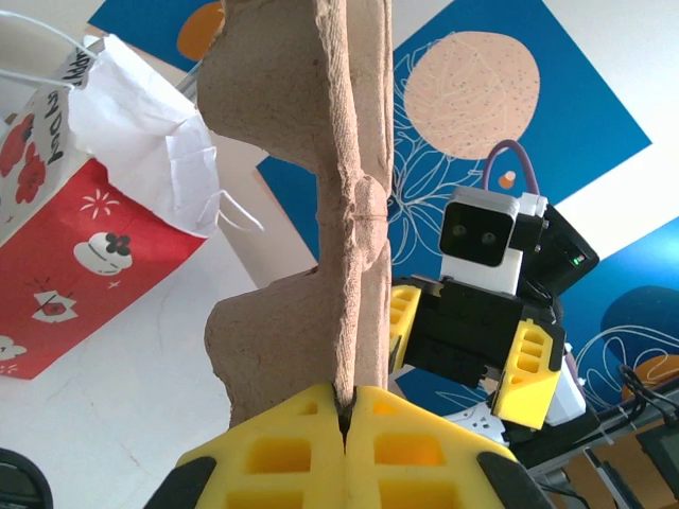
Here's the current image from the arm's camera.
closer to camera (the spot at [196, 300] vs the spot at [288, 81]) ... spot at [288, 81]
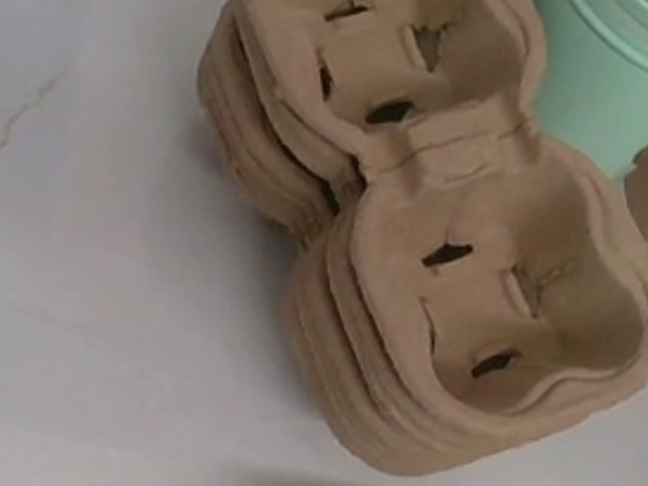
closer to camera (the spot at [445, 209] vs the spot at [81, 77]) ... spot at [445, 209]
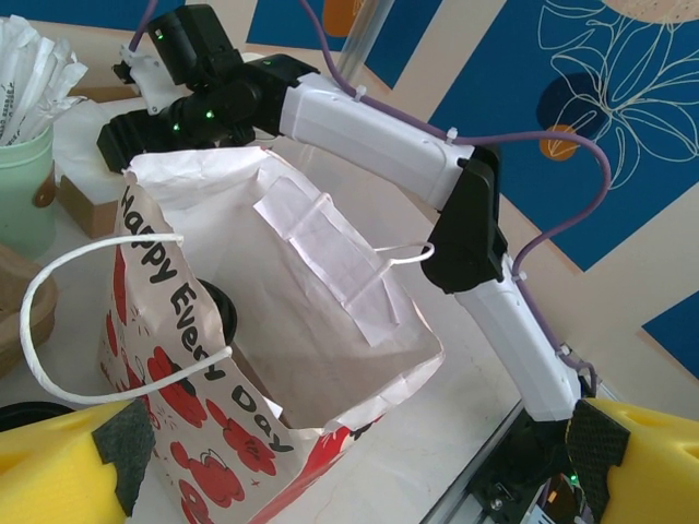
closer to camera (the spot at [205, 283] vs the spot at [206, 365]) ... spot at [206, 365]
